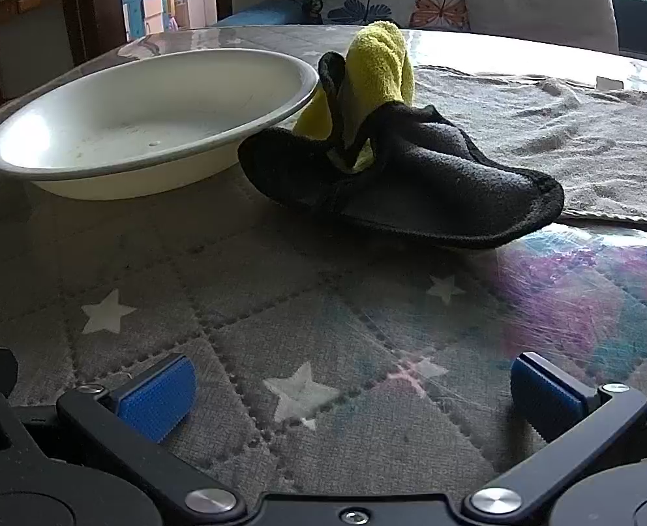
### Determine whether the surface at (605, 419) or the surface at (232, 215) is closer to the camera. Tell me briefly.
Closer: the surface at (605, 419)

### Determine the additional camera distance of the surface at (506, 25) over the surface at (346, 130). Tell me briefly.
1.262 metres behind.

### Would you say the surface at (216, 455) lies more than 0.07 metres from where the camera is? True or false?
True.

### How far is the surface at (516, 233) away from the surface at (66, 126)? Tell me briefly.
Roughly 0.320 metres in a straight line.

### Distance from camera: which is greater, the surface at (516, 233) or the surface at (66, 126)? Answer in a sentence.
The more distant is the surface at (66, 126).

### Find the distance between the surface at (232, 215) and the surface at (216, 455). Tell me briefly.
~0.135 metres

